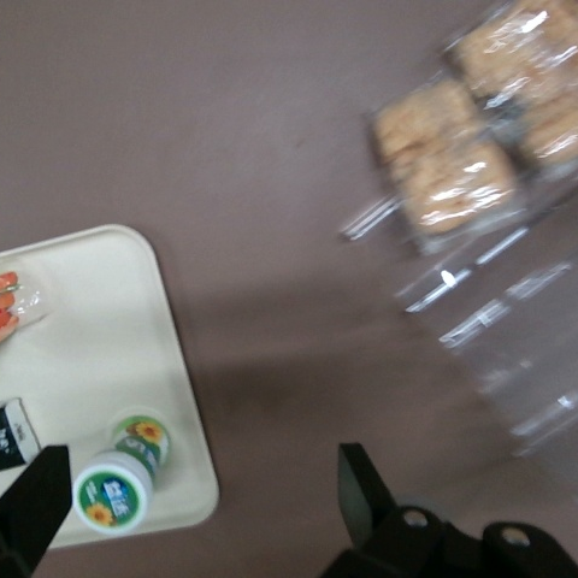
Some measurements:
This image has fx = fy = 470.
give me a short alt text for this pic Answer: A robot gripper over a brown surface with a pale tray of small items and some clear plastic packages.
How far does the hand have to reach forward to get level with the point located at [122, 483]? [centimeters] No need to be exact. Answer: 14cm
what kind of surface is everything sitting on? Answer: It's a plain, smooth brownish surface.
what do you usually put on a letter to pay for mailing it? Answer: a postage stamp
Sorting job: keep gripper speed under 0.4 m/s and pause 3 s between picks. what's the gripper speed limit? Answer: 0.4 m/s
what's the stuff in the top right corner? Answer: tan, bread-like pieces in clear plastic
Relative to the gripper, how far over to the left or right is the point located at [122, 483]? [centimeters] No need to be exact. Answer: 7cm left
